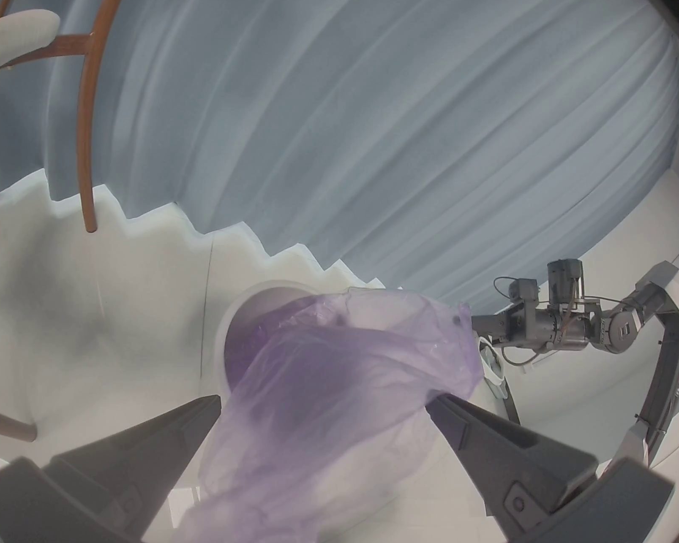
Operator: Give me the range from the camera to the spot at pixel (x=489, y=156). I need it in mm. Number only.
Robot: 534
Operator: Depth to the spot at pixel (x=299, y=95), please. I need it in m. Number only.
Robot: 0.352
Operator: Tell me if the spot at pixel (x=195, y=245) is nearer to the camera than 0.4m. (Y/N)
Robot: N
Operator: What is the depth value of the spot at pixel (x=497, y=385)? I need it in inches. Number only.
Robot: 52.2
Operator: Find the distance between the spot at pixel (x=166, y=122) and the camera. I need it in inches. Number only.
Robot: 11.1
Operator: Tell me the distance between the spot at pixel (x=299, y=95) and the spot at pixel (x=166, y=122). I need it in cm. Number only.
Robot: 25.2
